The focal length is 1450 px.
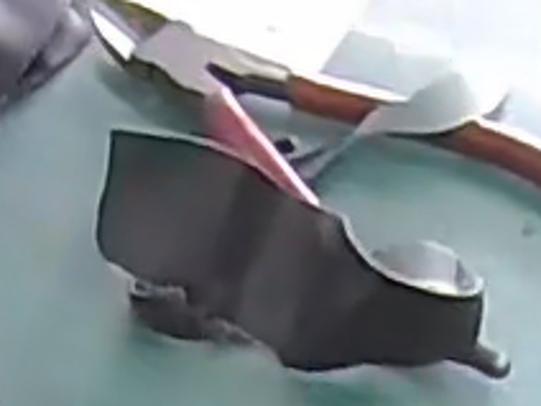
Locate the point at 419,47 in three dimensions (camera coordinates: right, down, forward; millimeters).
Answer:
(43, -45, 419)

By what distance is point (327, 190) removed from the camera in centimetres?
37.5

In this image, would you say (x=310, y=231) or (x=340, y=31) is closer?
(x=310, y=231)

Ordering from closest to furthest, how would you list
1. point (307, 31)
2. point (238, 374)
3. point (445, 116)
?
point (238, 374) → point (445, 116) → point (307, 31)

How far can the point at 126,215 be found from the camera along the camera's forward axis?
347mm

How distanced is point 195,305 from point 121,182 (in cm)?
3.4

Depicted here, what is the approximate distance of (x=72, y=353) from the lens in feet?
1.13

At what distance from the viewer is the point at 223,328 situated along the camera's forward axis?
346 millimetres

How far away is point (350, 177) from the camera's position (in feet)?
1.25

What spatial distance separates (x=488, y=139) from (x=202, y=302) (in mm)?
91

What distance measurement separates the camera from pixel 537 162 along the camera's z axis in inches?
14.83

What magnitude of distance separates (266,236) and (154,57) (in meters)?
0.08

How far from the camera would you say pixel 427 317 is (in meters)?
0.33

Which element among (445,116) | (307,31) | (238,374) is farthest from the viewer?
(307,31)

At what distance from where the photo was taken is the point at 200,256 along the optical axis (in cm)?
34.4

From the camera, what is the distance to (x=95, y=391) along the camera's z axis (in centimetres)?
33.8

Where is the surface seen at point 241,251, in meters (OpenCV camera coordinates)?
(-0.007, 0.011, 0.345)

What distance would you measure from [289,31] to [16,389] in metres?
0.14

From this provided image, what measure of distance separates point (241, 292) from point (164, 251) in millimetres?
21

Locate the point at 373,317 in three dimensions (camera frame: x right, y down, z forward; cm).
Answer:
(2.4, 2.6, 33.2)

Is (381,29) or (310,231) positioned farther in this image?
(381,29)

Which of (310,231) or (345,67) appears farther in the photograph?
(345,67)

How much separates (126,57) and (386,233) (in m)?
0.09
